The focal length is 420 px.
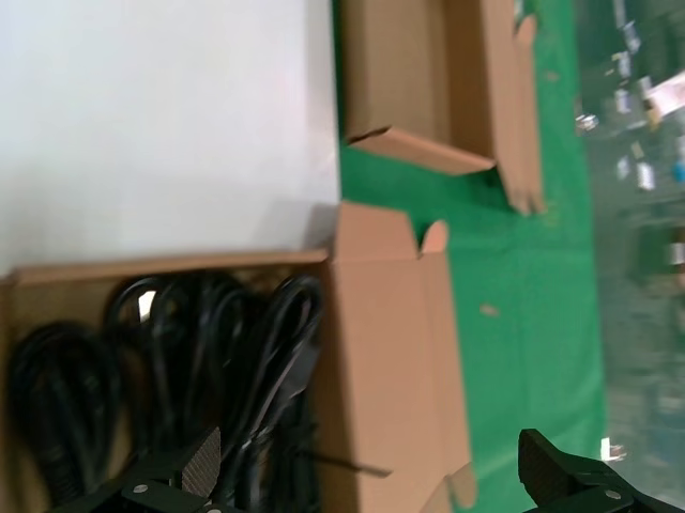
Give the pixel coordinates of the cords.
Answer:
(194, 364)

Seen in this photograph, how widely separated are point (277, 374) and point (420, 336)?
0.681ft

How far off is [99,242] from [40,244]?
2.9 cm

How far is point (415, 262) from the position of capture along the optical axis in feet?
1.430

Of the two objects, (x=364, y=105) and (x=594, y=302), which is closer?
(x=364, y=105)

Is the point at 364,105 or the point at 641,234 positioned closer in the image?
the point at 364,105

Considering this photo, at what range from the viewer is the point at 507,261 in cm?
56.4

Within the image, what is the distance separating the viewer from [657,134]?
3.415 metres

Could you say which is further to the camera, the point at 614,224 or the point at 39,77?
the point at 614,224

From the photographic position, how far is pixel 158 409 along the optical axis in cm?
23.9

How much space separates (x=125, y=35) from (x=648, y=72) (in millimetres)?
4298

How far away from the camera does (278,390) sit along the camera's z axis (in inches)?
10.01

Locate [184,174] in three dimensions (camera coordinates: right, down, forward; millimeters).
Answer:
(-109, -58, 285)

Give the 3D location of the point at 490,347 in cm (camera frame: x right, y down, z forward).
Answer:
(18.1, 11.0, 52.0)

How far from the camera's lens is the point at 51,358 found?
0.698ft

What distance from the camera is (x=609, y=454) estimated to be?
734mm

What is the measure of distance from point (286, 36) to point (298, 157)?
0.105 m

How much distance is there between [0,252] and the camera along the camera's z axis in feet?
0.716
